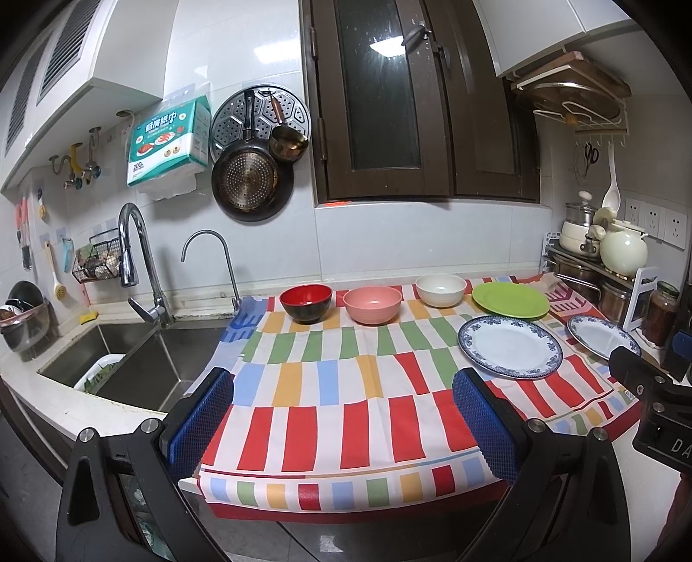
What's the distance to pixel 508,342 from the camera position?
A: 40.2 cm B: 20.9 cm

A

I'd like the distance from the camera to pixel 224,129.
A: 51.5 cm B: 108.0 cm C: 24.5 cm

A

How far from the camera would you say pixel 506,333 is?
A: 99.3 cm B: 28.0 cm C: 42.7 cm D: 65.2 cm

C

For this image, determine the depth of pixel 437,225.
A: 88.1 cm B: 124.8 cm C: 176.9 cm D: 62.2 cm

D

